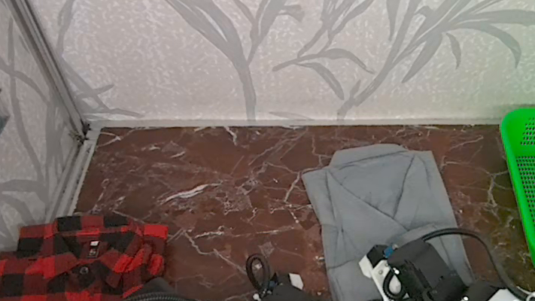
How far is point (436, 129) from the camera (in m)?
1.263
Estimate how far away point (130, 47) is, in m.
1.132
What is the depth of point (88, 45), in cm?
112.7
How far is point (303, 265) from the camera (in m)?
1.018
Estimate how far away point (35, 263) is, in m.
0.914
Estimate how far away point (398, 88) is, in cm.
122.8
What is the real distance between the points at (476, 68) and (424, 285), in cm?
62.8
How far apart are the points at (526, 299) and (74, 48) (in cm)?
98.1
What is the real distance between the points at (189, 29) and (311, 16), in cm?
24.4
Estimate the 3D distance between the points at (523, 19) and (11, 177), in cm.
102.9
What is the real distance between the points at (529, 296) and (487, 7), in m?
0.663
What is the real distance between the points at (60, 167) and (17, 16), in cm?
34.2
